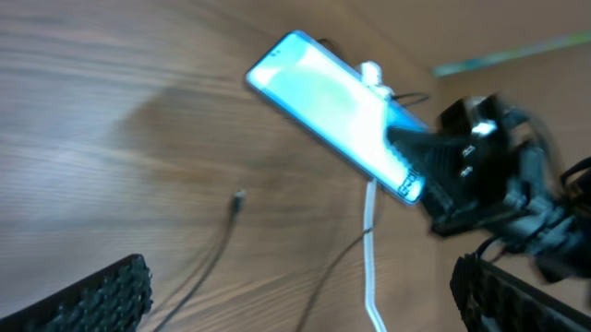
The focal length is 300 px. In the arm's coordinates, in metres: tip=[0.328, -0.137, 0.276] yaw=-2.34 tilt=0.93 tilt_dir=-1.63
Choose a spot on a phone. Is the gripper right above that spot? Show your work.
Phone: pixel (300, 75)
Where the gripper would land: (89, 217)
Gap right in the picture ≈ 0.094 m
Gap up in the picture ≈ 0.117 m
Picture right, in the arm's axes = (cos(yaw), sin(yaw)) = (cos(-2.34), sin(-2.34)) = (-0.696, -0.718)
Picture up, in the arm's axes = (-sin(yaw), cos(yaw)) = (0.718, -0.696)
Move = gap right * picture right + gap up * picture up = 0.094 * (-0.696, -0.718) + 0.117 * (0.718, -0.696) = (0.019, -0.149) m
New position = tip + move = (0.328, -0.137) + (0.019, -0.149) = (0.347, -0.286) m
Length of the move = sqrt(0.019^2 + (-0.149)^2) = 0.150 m
Lined up (within 0.02 m)? 0.150 >= 0.02, so no
